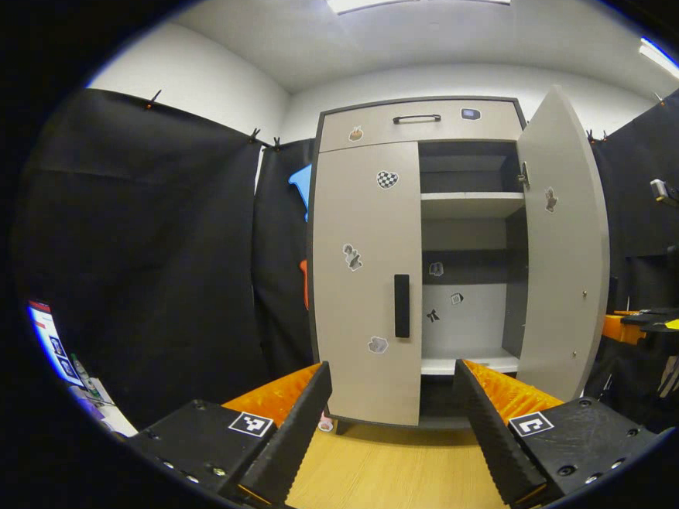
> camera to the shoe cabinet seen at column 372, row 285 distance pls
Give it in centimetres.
roughly 50.4 centimetres
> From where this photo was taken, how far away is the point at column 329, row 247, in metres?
roughly 0.543 metres
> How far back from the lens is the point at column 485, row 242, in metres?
roughly 0.663 metres
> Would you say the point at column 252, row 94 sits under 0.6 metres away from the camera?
no
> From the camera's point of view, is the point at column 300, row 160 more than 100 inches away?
no
